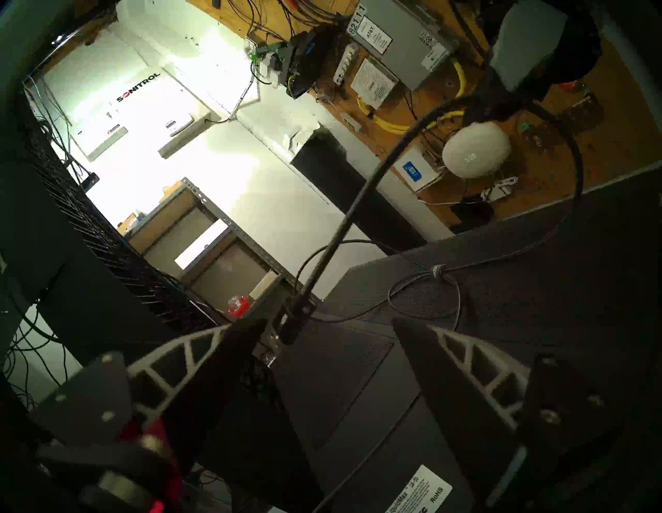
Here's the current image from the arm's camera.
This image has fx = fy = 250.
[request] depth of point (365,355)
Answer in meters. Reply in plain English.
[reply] The camera is separated from point (365,355) by 0.30 m.
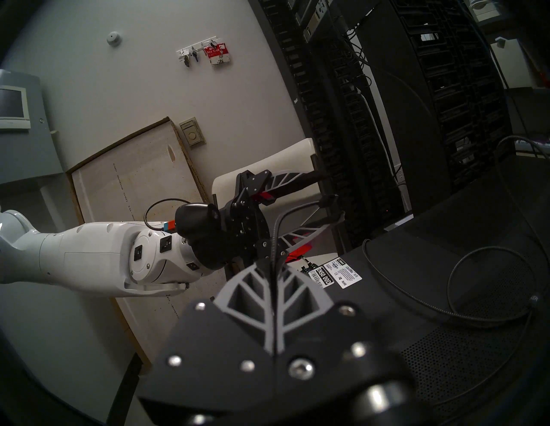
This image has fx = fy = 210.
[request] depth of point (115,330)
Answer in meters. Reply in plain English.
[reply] The camera is separated from point (115,330) by 1.05 m.
